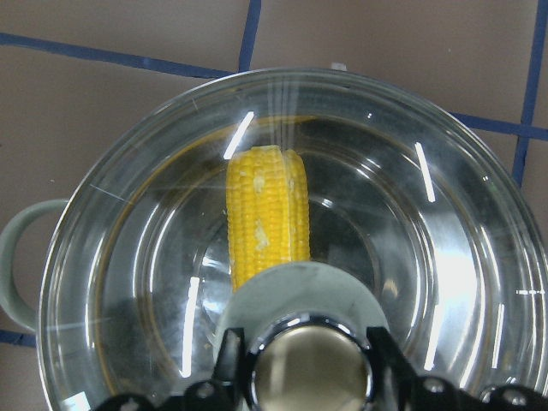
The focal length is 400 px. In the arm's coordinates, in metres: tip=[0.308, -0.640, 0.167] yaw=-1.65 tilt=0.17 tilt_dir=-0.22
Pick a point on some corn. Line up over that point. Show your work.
Corn: pixel (267, 192)
Spot straight below the gripper: (305, 351)
Error right in the image ≈ -0.015 m
Error up in the image ≈ 0.071 m
Image right, in the arm's axes = (cos(yaw), sin(yaw)) = (cos(-1.65), sin(-1.65)) = (-0.079, -0.997)
Image up, in the arm's axes = (-sin(yaw), cos(yaw)) = (0.997, -0.079)
Move = error right × image right + error up × image up = -0.015 × (-0.079, -0.997) + 0.071 × (0.997, -0.079) = (0.072, 0.009) m
Goal = tip + move = (0.308, -0.640) + (0.072, 0.009) = (0.380, -0.631) m
Length of the move = √(0.072² + 0.009²) = 0.073 m
Lined up already (within 0.02 m)? 0.073 ≥ 0.02, so no
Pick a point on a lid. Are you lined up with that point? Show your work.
Lid: pixel (417, 211)
Spot straight below the gripper: (305, 351)
Error right in the image ≈ 0.080 m
Error up in the image ≈ 0.059 m
Image right, in the arm's axes = (cos(yaw), sin(yaw)) = (cos(-1.65), sin(-1.65)) = (-0.079, -0.997)
Image up, in the arm's axes = (-sin(yaw), cos(yaw)) = (0.997, -0.079)
Move = error right × image right + error up × image up = 0.080 × (-0.079, -0.997) + 0.059 × (0.997, -0.079) = (0.053, -0.084) m
Goal = tip + move = (0.308, -0.640) + (0.053, -0.084) = (0.361, -0.724) m
Length of the move = √(0.053² + (-0.084)²) = 0.099 m
Lined up (within 0.02 m)? 0.099 ≥ 0.02, so no
